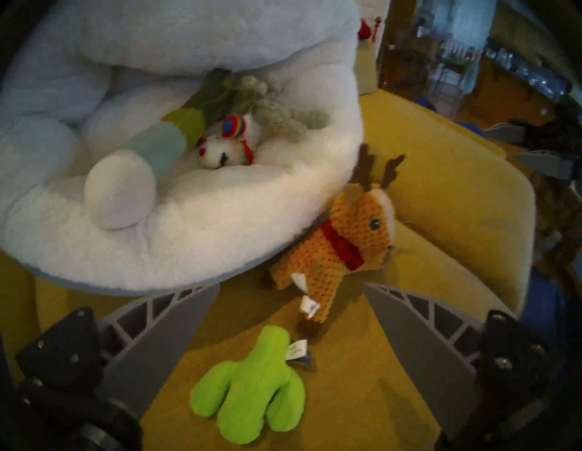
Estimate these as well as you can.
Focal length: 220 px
Question: Which one is less deep in the scene, the dog bed @ (219, 245) or the brown reindeer @ (340, 249)?
Answer: dog bed

Question: Give the depth of the white-green leek @ (138, 163) relative to the camera. [cm] Digits only.
Answer: 16.0

Question: Give the depth of the lime-green cactus @ (252, 387) relative to the camera. [cm] Digits only.
Answer: 17.0

Question: Which one's further back, point (284, 48) or point (435, 172)?
Answer: point (435, 172)

Question: distance camera the white rainbow animal @ (227, 148)
[cm] Digits only.
Answer: 26.0

Question: Depth estimate for point (224, 389), please. [cm] Digits only.
Answer: 17.6

Question: camera distance: point (199, 204) less than point (410, 191)? (yes/no)
Answer: yes

Question: Where along the depth axis is point (78, 242), counting from the camera? [cm] Digits only.
Answer: 14.1

